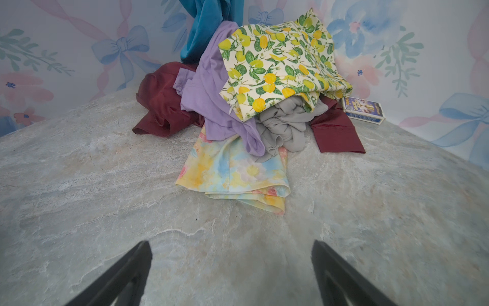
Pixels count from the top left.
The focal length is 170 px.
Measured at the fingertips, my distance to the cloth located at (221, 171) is 7.3 inches.
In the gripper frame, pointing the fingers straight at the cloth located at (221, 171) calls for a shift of 0.5 inches to the left and 2.5 inches down.
